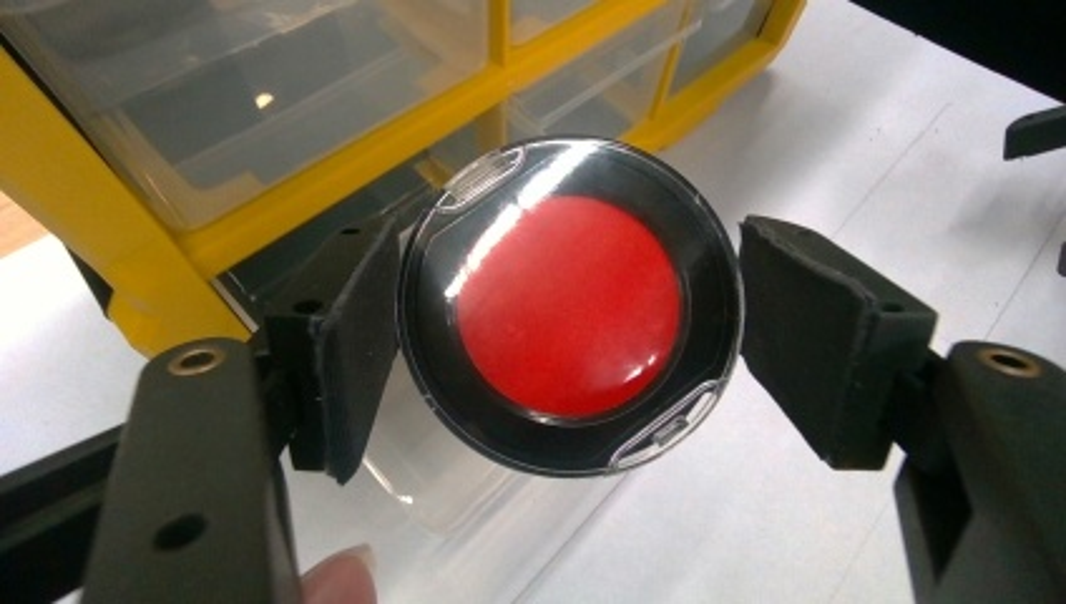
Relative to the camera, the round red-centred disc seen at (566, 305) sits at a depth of 9 centimetres.
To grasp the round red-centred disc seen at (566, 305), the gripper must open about 4 centimetres.
